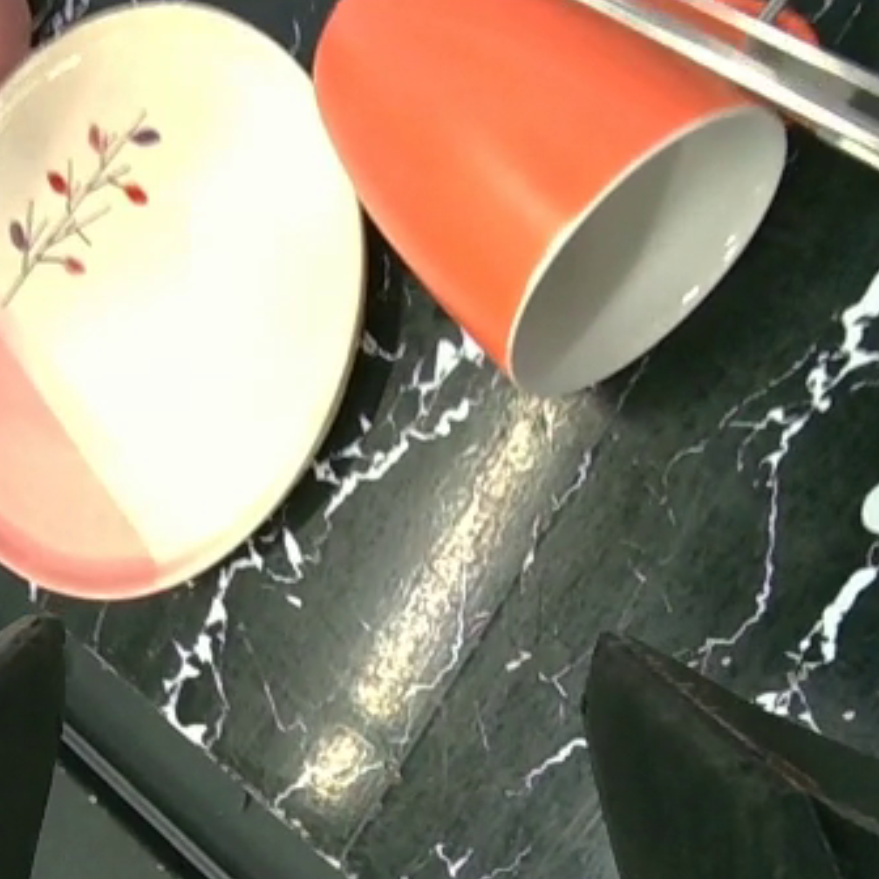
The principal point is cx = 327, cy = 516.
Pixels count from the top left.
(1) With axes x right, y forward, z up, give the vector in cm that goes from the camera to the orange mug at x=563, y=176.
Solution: 5.0, 21.6, 7.2
